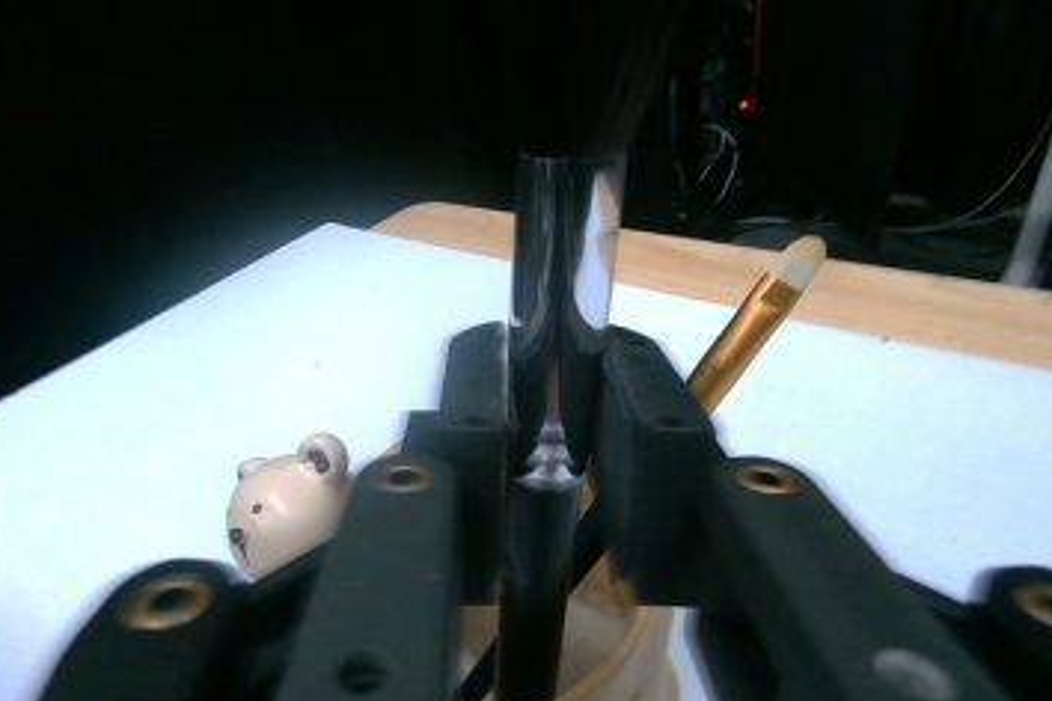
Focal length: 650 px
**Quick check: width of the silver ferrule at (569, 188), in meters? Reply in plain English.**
A gripper closing on the silver ferrule at (569, 188) needs an opening of about 0.013m.

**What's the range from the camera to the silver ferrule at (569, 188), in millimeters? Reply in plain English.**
The silver ferrule at (569, 188) has a depth from the camera of 81mm.

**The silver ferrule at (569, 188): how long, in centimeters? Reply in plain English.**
The object referred to as the silver ferrule at (569, 188) is roughly 4.0cm long.

